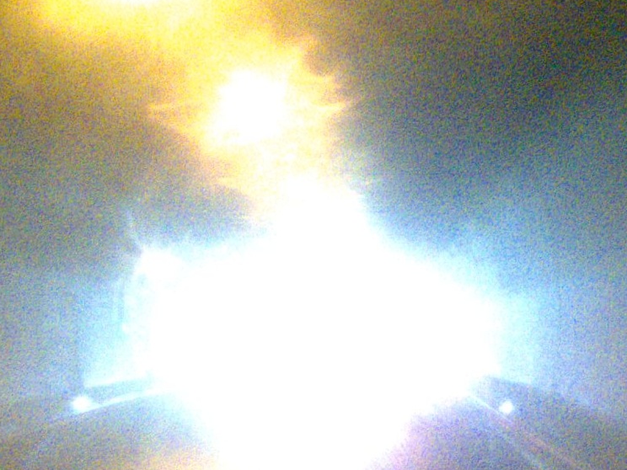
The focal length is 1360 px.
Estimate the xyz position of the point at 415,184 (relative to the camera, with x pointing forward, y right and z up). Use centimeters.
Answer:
(3628, 274, 129)

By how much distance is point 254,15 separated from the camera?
1661cm

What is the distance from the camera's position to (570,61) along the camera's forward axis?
1853 centimetres

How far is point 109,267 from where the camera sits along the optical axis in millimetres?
33749

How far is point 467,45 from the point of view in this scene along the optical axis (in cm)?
1809

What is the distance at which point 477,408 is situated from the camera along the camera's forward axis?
87.2 ft

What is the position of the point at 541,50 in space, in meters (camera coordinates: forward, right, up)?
(18.26, 3.06, 2.35)

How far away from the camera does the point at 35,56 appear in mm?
18476

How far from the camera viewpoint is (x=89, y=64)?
758 inches

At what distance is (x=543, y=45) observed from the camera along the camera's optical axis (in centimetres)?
1769

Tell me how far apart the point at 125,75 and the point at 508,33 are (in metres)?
6.07

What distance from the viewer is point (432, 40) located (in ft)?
58.3

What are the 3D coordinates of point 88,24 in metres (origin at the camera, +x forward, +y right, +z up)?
(16.74, -2.69, 2.38)
